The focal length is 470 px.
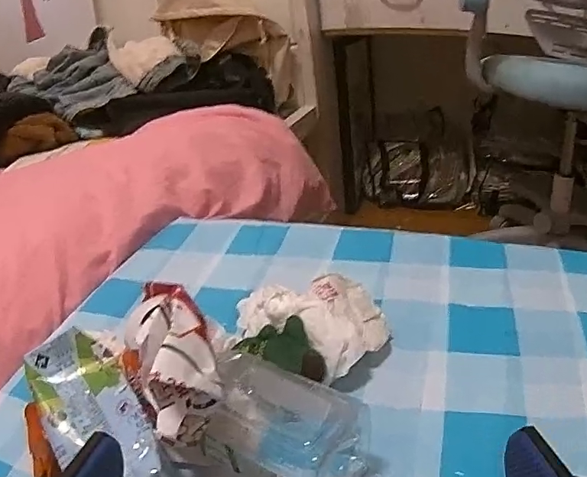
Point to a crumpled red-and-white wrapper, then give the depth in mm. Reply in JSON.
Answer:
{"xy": [175, 357], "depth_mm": 197}

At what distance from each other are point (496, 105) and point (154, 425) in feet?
4.897

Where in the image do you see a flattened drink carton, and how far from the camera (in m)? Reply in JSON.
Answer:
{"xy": [92, 404], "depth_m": 0.245}

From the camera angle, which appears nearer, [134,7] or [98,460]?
[98,460]

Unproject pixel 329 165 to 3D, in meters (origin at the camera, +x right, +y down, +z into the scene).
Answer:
(0.098, -0.207, 1.315)

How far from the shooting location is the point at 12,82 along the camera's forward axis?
112.4 centimetres

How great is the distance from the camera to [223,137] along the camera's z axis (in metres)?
0.736

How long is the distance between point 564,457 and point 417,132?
141.4cm

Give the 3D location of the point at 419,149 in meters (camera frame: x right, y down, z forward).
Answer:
(0.385, -0.283, 1.412)

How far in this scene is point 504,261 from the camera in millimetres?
408

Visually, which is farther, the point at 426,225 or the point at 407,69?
the point at 407,69

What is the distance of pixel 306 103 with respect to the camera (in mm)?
1156

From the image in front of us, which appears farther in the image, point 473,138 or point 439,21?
point 473,138

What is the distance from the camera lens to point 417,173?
1.428 m

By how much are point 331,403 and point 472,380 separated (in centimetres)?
12.2

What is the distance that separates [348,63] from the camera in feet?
4.708

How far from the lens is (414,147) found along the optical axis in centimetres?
141.6

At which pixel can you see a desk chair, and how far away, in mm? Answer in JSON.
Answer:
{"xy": [582, 43], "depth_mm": 677}

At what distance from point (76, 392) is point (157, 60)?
87.1 cm

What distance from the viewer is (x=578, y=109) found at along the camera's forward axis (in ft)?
2.316

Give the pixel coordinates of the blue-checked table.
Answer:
(495, 464)

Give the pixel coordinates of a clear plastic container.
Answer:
[297,434]
